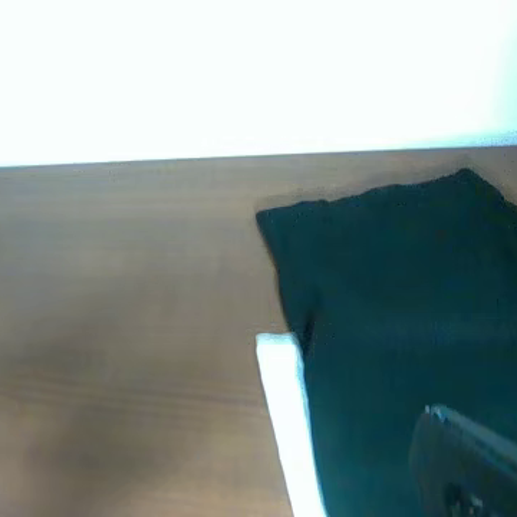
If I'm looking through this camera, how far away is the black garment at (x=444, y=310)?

40.7cm, roughly.

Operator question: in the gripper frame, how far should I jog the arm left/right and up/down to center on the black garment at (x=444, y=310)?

Shift 21.7cm right and 14.1cm down.

